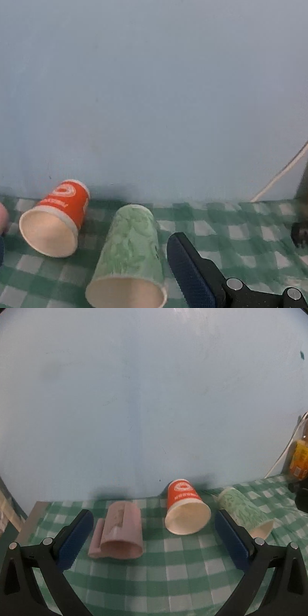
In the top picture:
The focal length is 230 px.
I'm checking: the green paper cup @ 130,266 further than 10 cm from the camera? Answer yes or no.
yes
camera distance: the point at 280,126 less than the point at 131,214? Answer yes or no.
no
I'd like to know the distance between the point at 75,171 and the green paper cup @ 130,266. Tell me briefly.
Best guess: 21.6 cm.
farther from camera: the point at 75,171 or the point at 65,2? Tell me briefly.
My answer is the point at 75,171.
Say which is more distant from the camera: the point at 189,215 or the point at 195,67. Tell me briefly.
Looks like the point at 189,215.
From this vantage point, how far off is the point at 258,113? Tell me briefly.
The camera is 33.0 cm from the point at 258,113.
